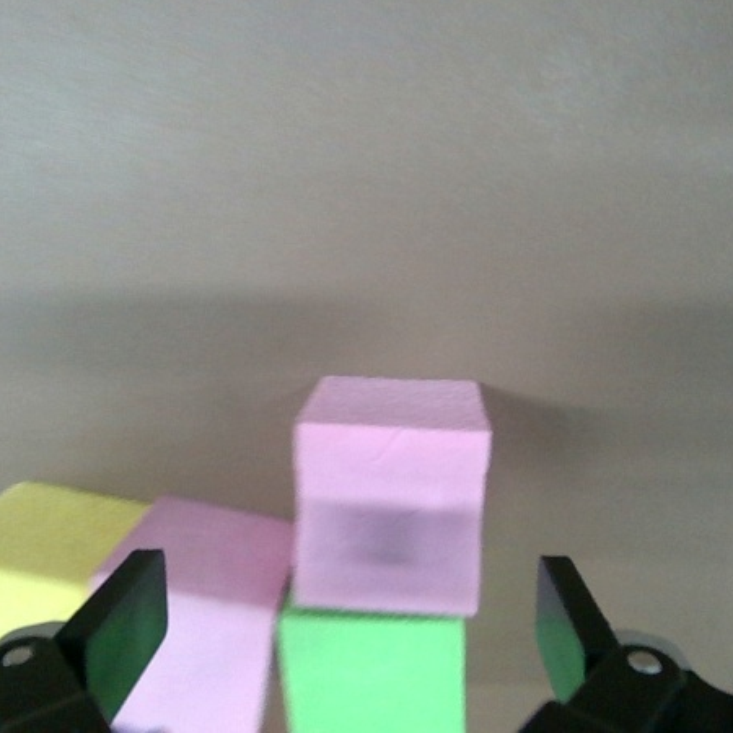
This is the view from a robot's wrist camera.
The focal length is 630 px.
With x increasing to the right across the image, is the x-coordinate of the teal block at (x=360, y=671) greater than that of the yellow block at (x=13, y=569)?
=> yes
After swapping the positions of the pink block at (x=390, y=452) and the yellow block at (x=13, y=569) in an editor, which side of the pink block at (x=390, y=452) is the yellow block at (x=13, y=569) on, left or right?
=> right
